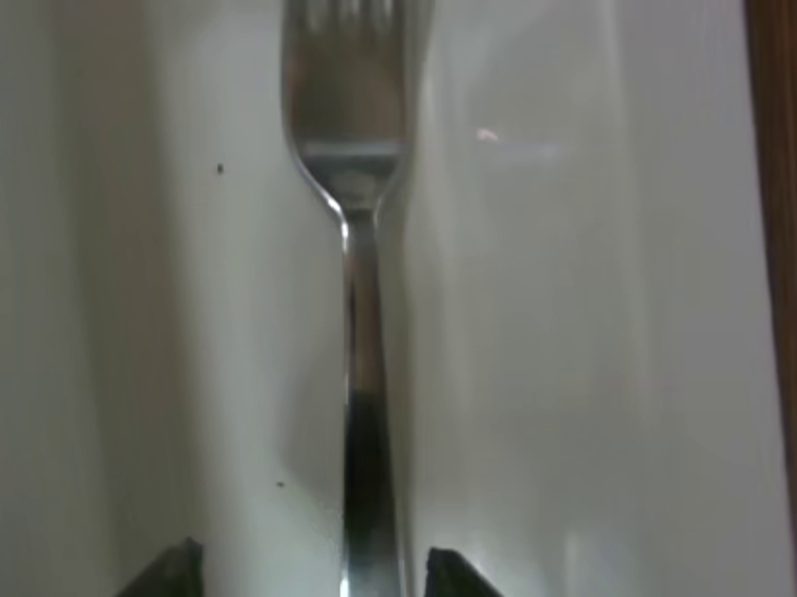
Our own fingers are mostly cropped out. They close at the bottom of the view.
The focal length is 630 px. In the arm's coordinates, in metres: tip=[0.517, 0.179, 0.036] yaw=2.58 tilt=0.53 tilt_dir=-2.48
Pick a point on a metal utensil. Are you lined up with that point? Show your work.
Metal utensil: pixel (346, 61)
Going straight down, the gripper lands at: (270, 527)
Gap right in the image ≈ 0.015 m
Gap up in the image ≈ 0.099 m
Image right, in the arm's axes = (cos(yaw), sin(yaw)) = (cos(2.58), sin(2.58)) = (-0.846, 0.533)
Image up, in the arm's axes = (-sin(yaw), cos(yaw)) = (-0.533, -0.846)
Move = gap right × image right + gap up × image up = 0.015 × (-0.846, 0.533) + 0.099 × (-0.533, -0.846) = (-0.065, -0.076) m
Target = tip + move = (0.517, 0.179) + (-0.065, -0.076) = (0.452, 0.103) m
Distance to move = √((-0.065)² + (-0.076)²) = 0.100 m
Lined up (within 0.02 m)? 0.100 ≥ 0.02, so no
